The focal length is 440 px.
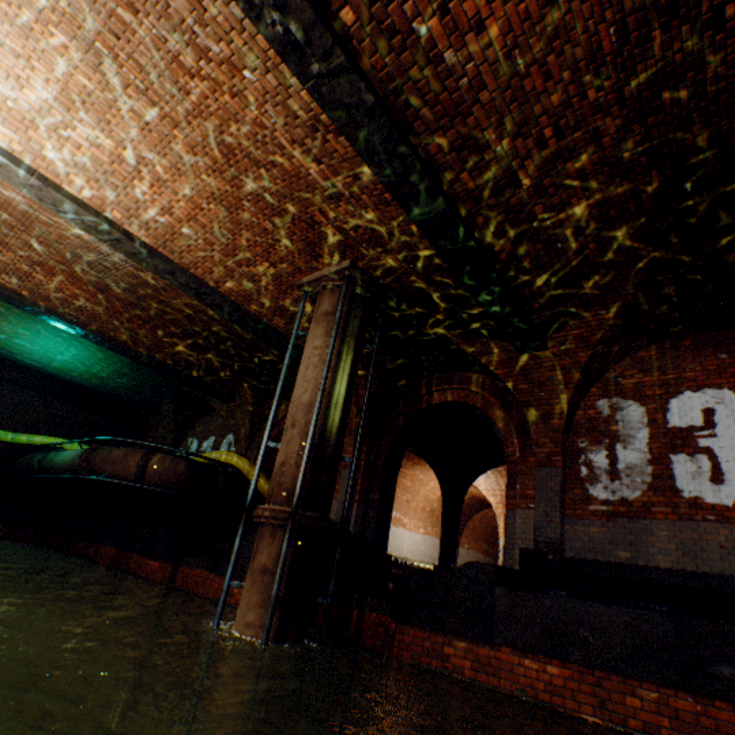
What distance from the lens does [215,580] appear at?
9.46 meters

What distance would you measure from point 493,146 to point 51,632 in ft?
56.9

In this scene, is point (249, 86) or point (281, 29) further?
point (249, 86)

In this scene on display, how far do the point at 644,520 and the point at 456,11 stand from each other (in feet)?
24.5

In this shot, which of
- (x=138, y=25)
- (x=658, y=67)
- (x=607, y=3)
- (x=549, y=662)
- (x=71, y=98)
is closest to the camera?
(x=607, y=3)

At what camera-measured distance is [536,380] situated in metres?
8.62

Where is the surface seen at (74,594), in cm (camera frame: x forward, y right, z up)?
(1316, -905, -702)

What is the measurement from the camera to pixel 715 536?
642 centimetres

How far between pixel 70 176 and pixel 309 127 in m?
3.99

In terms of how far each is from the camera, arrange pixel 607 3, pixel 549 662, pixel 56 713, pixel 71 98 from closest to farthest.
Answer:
pixel 607 3
pixel 549 662
pixel 71 98
pixel 56 713

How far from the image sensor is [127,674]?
991cm

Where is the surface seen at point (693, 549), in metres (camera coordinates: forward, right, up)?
(6.51, 4.98, -2.79)

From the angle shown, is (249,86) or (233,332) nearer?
(249,86)

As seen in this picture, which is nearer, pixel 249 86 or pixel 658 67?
pixel 658 67

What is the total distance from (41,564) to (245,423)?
9.55 m

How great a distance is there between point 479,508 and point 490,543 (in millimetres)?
4398

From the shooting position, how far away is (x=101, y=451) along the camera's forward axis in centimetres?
1176

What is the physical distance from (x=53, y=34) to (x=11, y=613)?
18.1 m

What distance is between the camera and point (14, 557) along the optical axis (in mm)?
15193

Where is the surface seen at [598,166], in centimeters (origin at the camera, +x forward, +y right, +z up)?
(535, 278, 240)

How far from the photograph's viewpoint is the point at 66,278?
987 centimetres

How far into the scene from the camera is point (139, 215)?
725 cm

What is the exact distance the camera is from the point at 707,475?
6.82 meters
